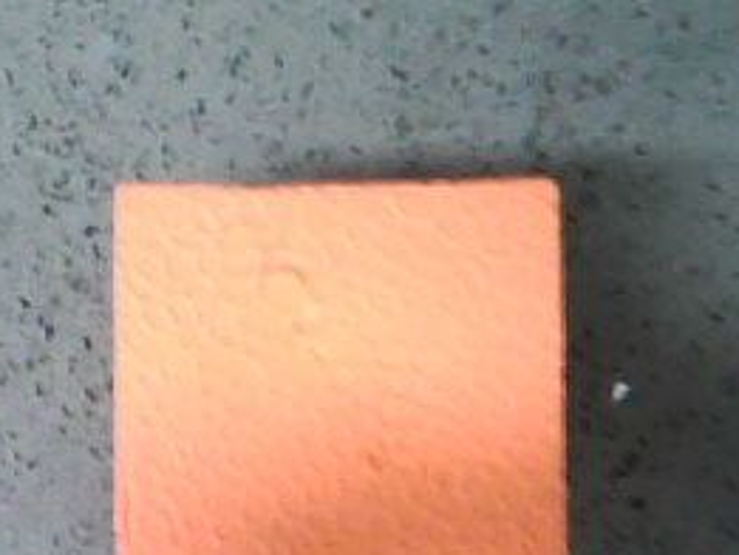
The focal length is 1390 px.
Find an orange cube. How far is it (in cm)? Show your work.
Pixel: (344, 420)
Edges: (117, 406), (564, 406)
Span in the image = 564 − 117 = 447 px
Physical span ≈ 6.0 cm
Depth = focal length × physical span / span in the image = 1390 × 6.0 / 447 = 18.7 cm
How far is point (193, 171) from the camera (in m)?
0.250
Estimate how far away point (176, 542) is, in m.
0.187
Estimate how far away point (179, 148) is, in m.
0.250
